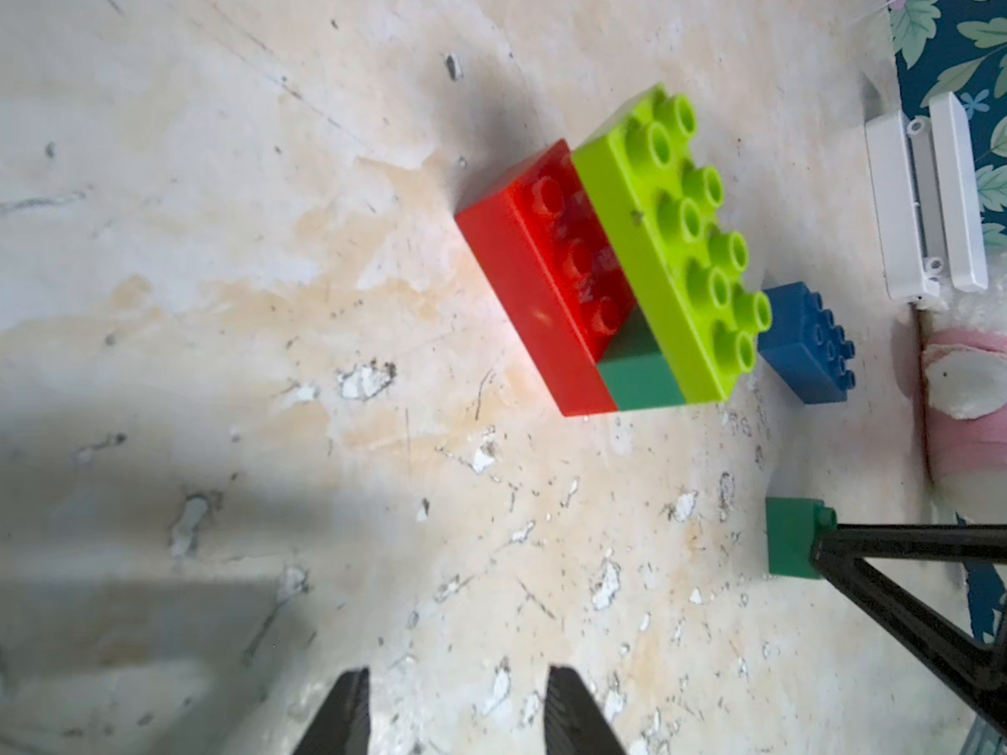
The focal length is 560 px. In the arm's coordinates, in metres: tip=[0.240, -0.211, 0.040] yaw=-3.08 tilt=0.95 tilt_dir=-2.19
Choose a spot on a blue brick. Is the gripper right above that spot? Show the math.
Blue brick: at (806, 347)
Going straight down, the gripper lands at: (375, 663)
Gap right in the picture ≈ 0.210 m
Gap up in the picture ≈ 0.097 m
Picture right, in the arm's axes = (cos(yaw), sin(yaw)) = (cos(-3.08), sin(-3.08)) = (-0.998, -0.062)
Picture up, in the arm's axes = (-sin(yaw), cos(yaw)) = (0.062, -0.998)
Move = gap right × picture right + gap up × picture up = 0.210 × (-0.998, -0.062) + 0.097 × (0.062, -0.998) = (-0.204, -0.110) m
Target = tip + move = (0.240, -0.211) + (-0.204, -0.110) = (0.036, -0.321) m
Distance to move = √((-0.204)² + (-0.110)²) = 0.232 m
Lined up (within 0.02 m)? 0.232 ≥ 0.02, so no
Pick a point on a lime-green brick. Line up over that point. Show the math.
Lime-green brick: at (656, 198)
Going straight down, the gripper lands at: (375, 663)
Gap right in the picture ≈ 0.034 m
Gap up in the picture ≈ 0.090 m
Picture right, in the arm's axes = (cos(yaw), sin(yaw)) = (cos(-3.08), sin(-3.08)) = (-0.998, -0.062)
Picture up, in the arm's axes = (-sin(yaw), cos(yaw)) = (0.062, -0.998)
Move = gap right × picture right + gap up × picture up = 0.034 × (-0.998, -0.062) + 0.090 × (0.062, -0.998) = (-0.028, -0.092) m
Target = tip + move = (0.240, -0.211) + (-0.028, -0.092) = (0.212, -0.303) m
Distance to move = √((-0.028)² + (-0.092)²) = 0.096 m
Lined up to begin with (within 0.02 m)? 0.096 ≥ 0.02, so no
